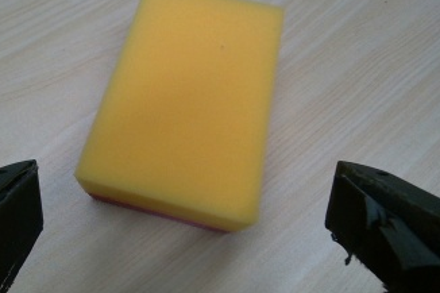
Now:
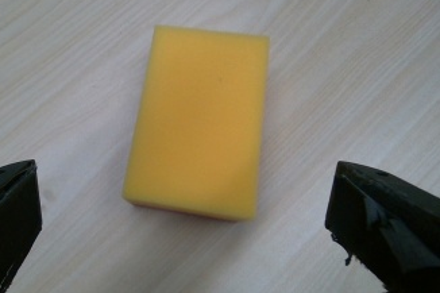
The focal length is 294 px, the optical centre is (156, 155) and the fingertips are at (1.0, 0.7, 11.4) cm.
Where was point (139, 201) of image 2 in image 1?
[99, 187]
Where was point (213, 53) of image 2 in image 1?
[217, 14]
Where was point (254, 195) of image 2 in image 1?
[256, 194]
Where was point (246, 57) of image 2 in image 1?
[256, 23]
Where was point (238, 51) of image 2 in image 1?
[247, 16]
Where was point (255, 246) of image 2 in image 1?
[248, 268]
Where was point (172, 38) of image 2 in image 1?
out of view
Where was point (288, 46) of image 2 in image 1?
[297, 36]
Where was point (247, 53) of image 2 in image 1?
[258, 21]
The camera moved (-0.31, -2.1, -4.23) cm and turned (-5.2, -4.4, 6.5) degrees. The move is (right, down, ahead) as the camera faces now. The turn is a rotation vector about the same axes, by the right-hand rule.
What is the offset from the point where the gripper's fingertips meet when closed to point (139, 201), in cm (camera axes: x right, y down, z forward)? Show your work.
Same point in image 1: (99, 187)
Lens distortion: small
With the camera's turn undone = (99, 187) rotated by (5.2, 4.4, -6.5) degrees = (125, 165)
Disparity in y = 165 - 201 = -36 px
Pixels from centre = 165 - 155 = 10 px
Depth = (focal length * move down - pixels from centre * move ahead) / disparity = (294 * (-2.1) - 10 * (-4.23)) / (-36) = (-617.4 - (-42.3)) / (-36) = -575.1 / (-36) = 16.0 cm
Right of the camera = (x - centre x) * depth / focal length = (139 - 156) * 16.0 / 294 = -0.9 cm
Down from the camera = (y - centre y) * depth / focal length = (201 - 155) * 16.0 / 294 = 2.5 cm
Offset = (right, down, depth) - fingertips = (-0.9, 2.5, 16.0) - (1.0, 0.7, 11.4) = (-1.9, 1.8, 4.6) cm
Is that point where the fingertips would close? no
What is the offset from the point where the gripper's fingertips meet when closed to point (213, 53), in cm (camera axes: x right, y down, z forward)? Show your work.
Same point in image 1: (217, 14)
Lens distortion: small
With the camera's turn undone = (217, 14) rotated by (5.2, 4.4, -6.5) degrees = (226, -31)
Disparity in y = -31 - 53 = -84 px
Pixels from centre = -31 - 155 = -186 px
Depth = (focal length * move down - pixels from centre * move ahead) / disparity = (294 * (-2.1) - (-186) * (-4.23)) / (-84) = (-617.4 - 786.78) / (-84) = -1404.18 / (-84) = 16.7 cm
Right of the camera = (x - centre x) * depth / focal length = (213 - 156) * 16.7 / 294 = 3.2 cm
Down from the camera = (y - centre y) * depth / focal length = (53 - 155) * 16.7 / 294 = -5.8 cm
Offset = (right, down, depth) - fingertips = (3.2, -5.8, 16.7) - (1.0, 0.7, 11.4) = (2.2, -6.5, 5.3) cm
Is that point where the fingertips would close? no
